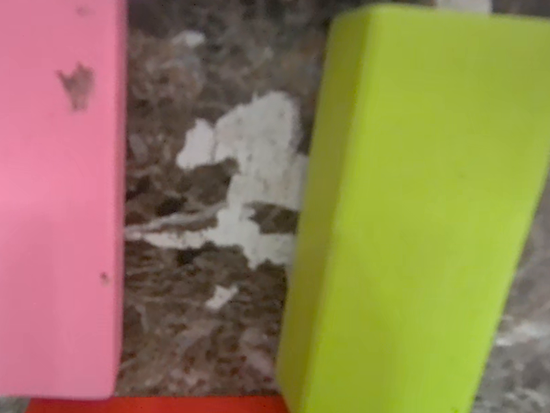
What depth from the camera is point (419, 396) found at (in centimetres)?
8.0

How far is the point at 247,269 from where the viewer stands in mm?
85

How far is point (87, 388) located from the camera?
2.66 inches

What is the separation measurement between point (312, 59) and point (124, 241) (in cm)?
4.2

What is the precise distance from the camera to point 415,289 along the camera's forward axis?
2.92 inches

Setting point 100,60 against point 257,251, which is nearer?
point 100,60

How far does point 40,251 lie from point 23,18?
29mm

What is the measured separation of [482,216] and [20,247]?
0.218 ft

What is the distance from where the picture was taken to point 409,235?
72mm

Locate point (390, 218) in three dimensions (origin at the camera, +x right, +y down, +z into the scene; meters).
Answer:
(0.015, 0.002, 0.070)

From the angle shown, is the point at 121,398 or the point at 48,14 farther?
the point at 121,398

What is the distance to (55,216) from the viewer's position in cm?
6.0

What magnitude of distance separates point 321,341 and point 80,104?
0.158 feet

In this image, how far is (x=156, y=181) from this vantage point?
0.253 feet

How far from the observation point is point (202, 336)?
0.283ft

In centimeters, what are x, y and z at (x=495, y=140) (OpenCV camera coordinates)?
(2.9, -0.8, 7.1)

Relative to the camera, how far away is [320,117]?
0.08 meters

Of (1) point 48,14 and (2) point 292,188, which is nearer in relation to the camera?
(1) point 48,14

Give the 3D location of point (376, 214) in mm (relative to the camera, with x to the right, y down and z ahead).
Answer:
(13, 1, 70)

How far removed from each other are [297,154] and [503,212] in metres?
0.03
